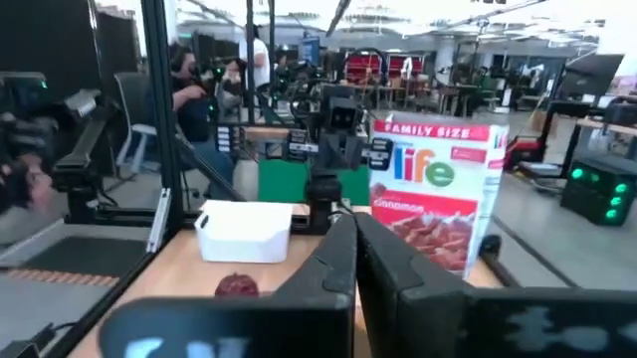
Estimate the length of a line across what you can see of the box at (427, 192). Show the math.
Actual size ≈ 22.4 cm
Opposite edges: (370, 186), (494, 200)
Size in the image = √((494 − 370)² + (200 − 186)²) = 125 px
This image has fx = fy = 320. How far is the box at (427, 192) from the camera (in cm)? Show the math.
Distance = focal length × actual size / size in the image = 320 × 22.4 / 125 = 57.3 cm
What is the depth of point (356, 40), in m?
4.522
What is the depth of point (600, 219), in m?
2.988
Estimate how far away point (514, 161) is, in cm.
466.1
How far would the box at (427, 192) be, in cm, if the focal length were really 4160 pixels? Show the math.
Distance = focal length × actual size / size in the image = 4160 × 22.4 / 125 = 745.5 cm
